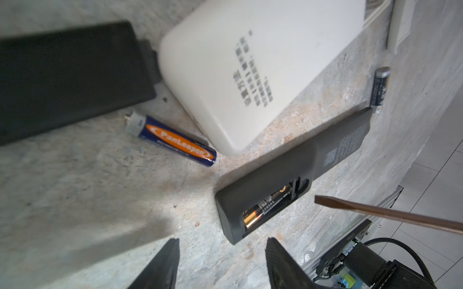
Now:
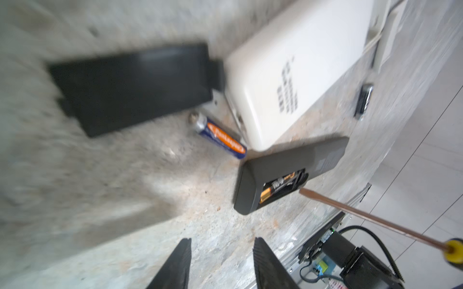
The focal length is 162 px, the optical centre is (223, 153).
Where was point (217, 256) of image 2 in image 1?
[206, 275]
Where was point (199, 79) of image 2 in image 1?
[130, 70]
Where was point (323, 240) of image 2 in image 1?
[345, 253]
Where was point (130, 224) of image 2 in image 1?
[76, 247]
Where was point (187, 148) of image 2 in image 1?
[135, 156]
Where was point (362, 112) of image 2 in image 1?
[378, 102]
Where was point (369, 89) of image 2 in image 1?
[384, 74]
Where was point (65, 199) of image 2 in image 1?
out of view
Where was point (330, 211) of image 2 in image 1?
[352, 219]
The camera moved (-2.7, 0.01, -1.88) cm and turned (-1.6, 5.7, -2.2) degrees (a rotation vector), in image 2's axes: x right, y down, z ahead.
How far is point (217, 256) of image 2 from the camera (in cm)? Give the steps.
Match in image 1: (206, 275)
Lens distortion: small, but non-square pixels can throw off triangulation
Depth by eye ≈ 16.3 cm
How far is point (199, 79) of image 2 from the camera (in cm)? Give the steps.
Match in image 1: (130, 70)
Lens distortion: small, but non-square pixels can throw off triangulation
Depth by eye ≈ 7.2 cm
